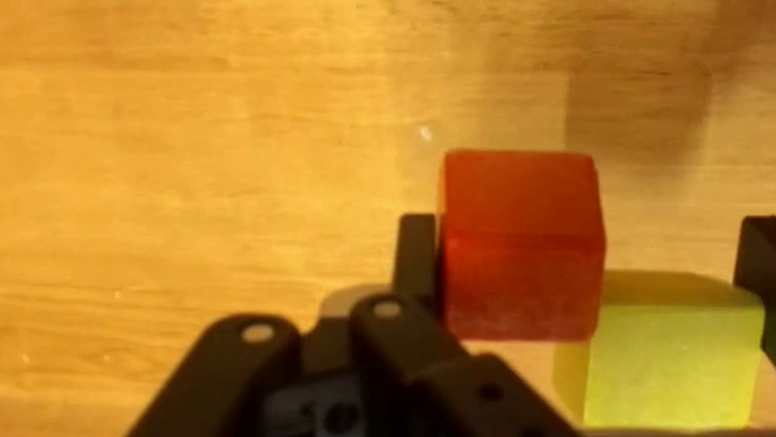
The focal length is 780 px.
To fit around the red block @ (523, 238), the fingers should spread 3.0 cm.
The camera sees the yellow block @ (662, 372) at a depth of 15.7 cm.
